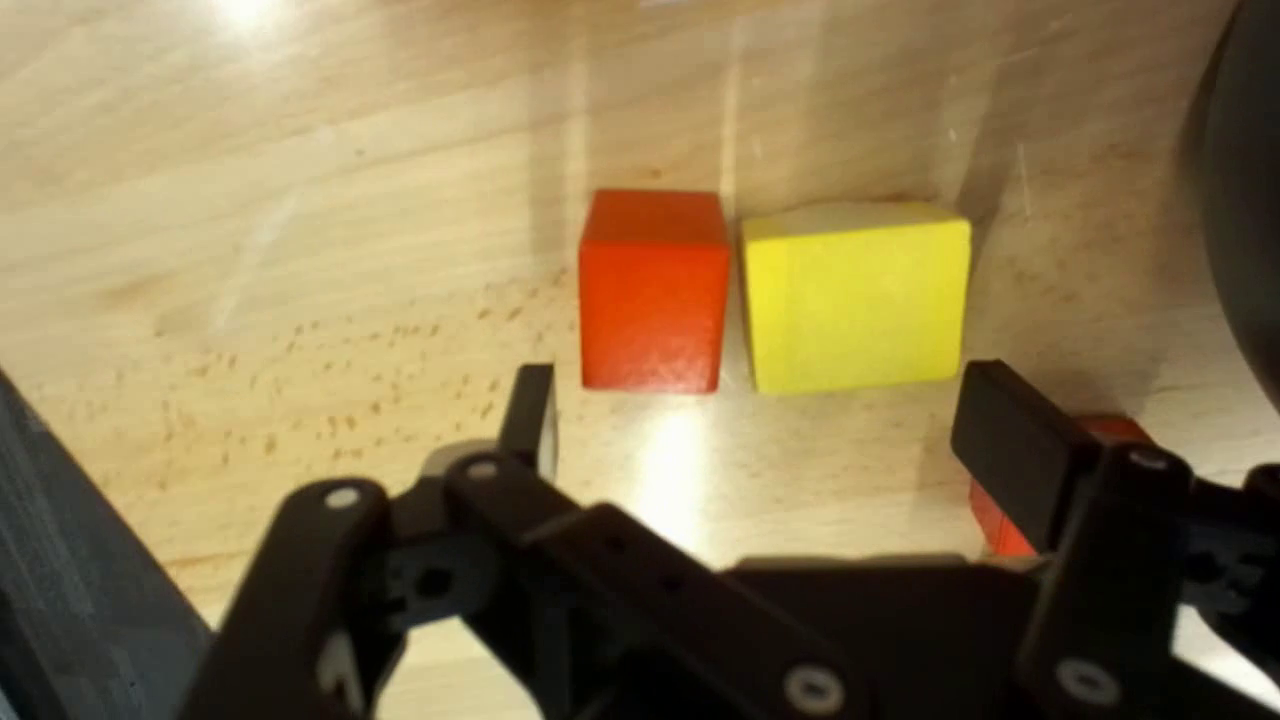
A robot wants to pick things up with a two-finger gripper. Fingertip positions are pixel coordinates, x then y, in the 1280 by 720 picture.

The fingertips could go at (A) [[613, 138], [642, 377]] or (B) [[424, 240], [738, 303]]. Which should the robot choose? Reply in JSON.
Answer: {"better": "A", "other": "finger_hits_object"}

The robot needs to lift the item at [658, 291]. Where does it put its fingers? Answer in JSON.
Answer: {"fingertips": [[766, 400], [782, 92]]}

